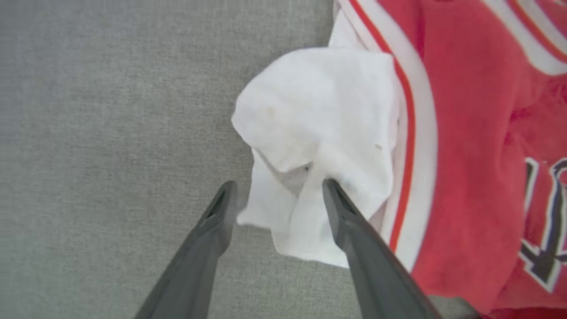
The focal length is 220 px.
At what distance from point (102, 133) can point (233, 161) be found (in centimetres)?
8.5

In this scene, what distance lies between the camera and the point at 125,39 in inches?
5.10

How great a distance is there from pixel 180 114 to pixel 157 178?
0.042 metres

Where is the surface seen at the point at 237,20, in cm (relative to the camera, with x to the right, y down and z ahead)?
(-2.6, -7.7, 12.4)

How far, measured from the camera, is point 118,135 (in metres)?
0.131

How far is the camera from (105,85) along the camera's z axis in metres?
0.130

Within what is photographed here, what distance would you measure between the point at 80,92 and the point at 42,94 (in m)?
0.029

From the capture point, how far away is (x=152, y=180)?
132 millimetres

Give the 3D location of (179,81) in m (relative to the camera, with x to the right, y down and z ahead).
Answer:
(-0.061, -0.042, 0.127)

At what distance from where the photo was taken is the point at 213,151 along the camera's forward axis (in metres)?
0.128

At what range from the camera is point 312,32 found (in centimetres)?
12.2

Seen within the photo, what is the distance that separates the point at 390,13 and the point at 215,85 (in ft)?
0.342

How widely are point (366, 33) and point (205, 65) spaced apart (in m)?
0.091

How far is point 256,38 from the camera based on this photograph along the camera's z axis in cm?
12.3

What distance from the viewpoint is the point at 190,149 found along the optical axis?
129 mm

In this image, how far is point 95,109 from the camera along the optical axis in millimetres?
131

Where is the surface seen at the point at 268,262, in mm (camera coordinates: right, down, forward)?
(-9, 68, 134)

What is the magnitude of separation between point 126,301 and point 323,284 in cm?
12.6
